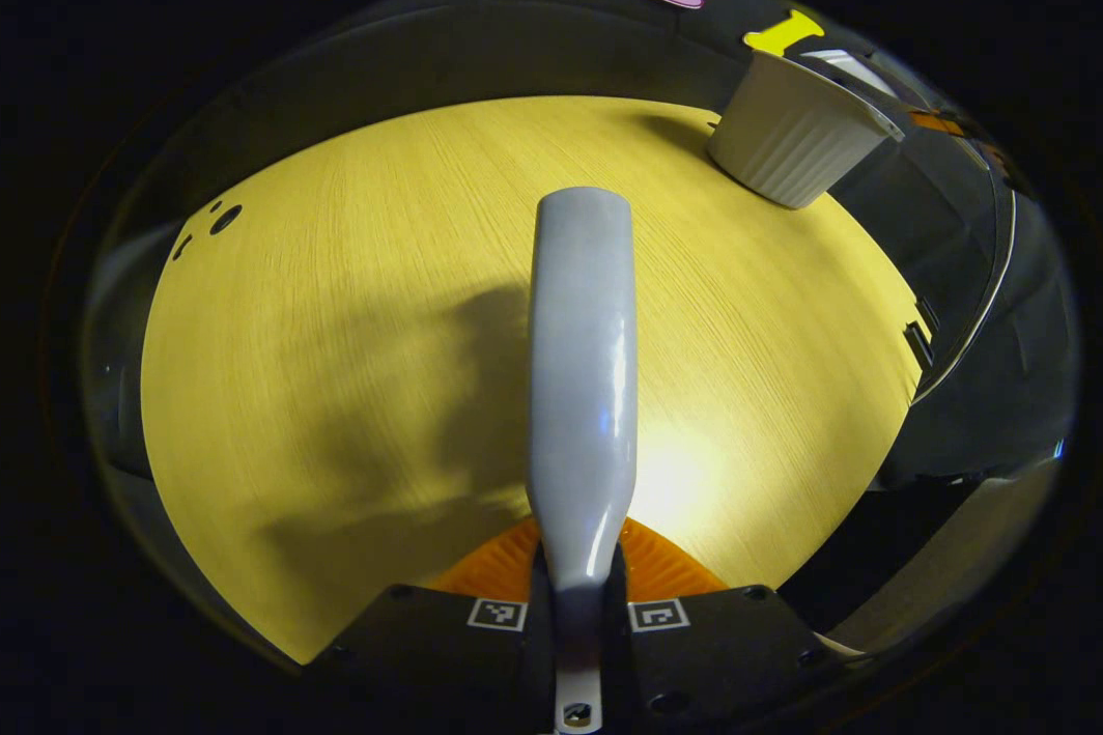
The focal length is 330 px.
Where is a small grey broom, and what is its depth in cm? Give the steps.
Pixel: (583, 362)
Edges: (529, 458), (635, 460)
Size in pixels = sqrt((635 - 529)**2 + (460 - 458)**2) = 106 px
Actual size ~ 3.3 cm
Distance from the camera = focal length * actual size / size in pixels = 330 * 3.3 / 106 = 10.3 cm
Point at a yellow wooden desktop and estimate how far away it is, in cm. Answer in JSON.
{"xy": [333, 331], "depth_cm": 15.3}
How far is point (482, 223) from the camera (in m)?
0.188
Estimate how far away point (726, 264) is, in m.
0.221
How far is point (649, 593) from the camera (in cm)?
7.5
